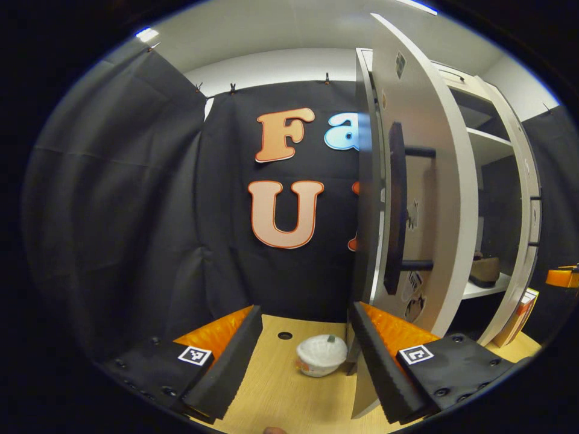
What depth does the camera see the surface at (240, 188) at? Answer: About 0.805 meters from the camera.
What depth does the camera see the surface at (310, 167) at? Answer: About 0.739 meters from the camera.
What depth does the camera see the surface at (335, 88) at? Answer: About 0.751 meters from the camera.
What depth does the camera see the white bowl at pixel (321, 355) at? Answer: About 0.366 meters from the camera.
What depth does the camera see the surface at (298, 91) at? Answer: About 0.783 meters from the camera.
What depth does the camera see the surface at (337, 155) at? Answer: About 0.714 meters from the camera.
